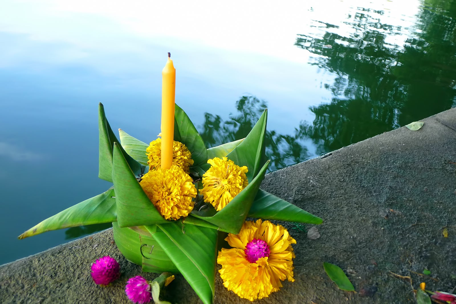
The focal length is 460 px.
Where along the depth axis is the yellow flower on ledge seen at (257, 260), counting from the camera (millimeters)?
406 millimeters, roughly.
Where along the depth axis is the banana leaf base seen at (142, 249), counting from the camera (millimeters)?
434 millimeters, roughly.
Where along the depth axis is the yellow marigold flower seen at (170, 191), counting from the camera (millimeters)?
383 millimeters, roughly.
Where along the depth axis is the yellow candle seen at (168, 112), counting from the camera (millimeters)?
387 millimeters, roughly.
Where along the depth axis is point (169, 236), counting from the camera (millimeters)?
397 millimeters, roughly.
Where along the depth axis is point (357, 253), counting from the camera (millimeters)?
542 millimeters, roughly.
